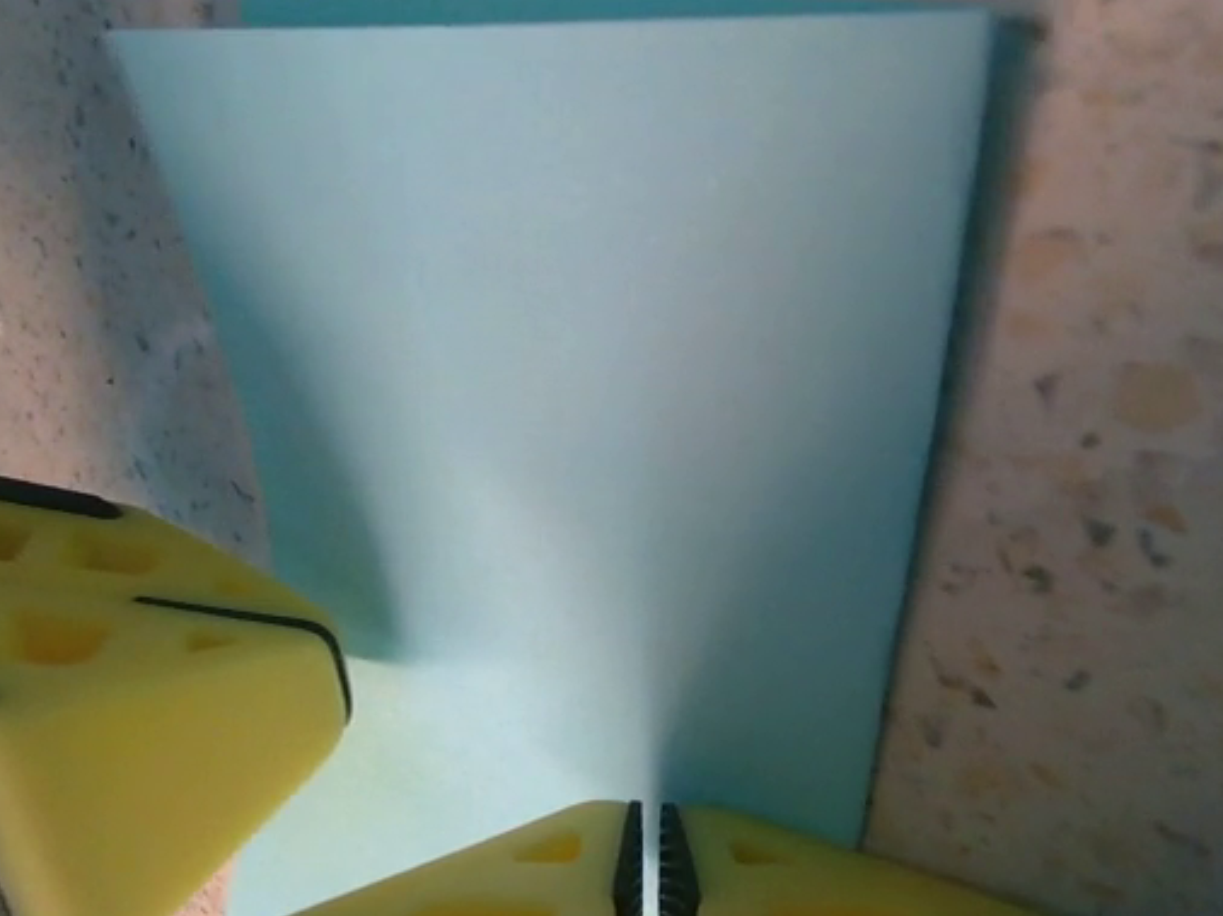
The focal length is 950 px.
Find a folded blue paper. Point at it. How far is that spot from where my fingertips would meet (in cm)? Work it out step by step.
Where the fingertips would meet: at (655, 847), depth ≈ 9.3 cm
Folded blue paper: at (588, 387), depth ≈ 8.2 cm
Ahead = object depth − fingertip depth = 8.2 − 9.3 = -1.1 cm
Right of the fingertips ≈ -0.6 cm
Down from the fingertips ≈ -4.4 cm
Straight-line distance = √(ahead² + right² + down²) = √((-1.1)² + (-0.6)² + (-4.4)²) = 4.6 cm
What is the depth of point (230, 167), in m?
0.115
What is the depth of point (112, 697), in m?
0.088
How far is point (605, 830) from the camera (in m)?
0.081
